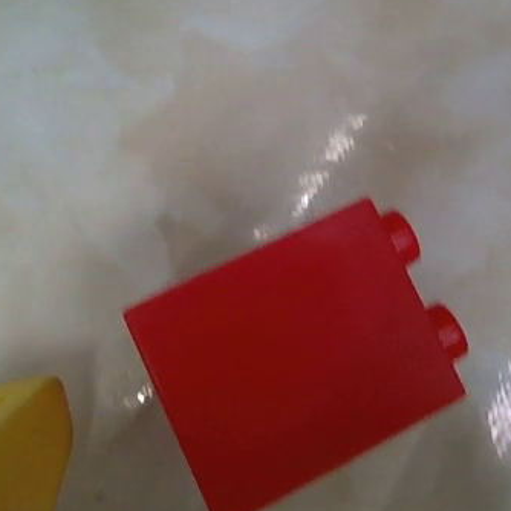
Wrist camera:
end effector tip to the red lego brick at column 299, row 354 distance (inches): 0.7
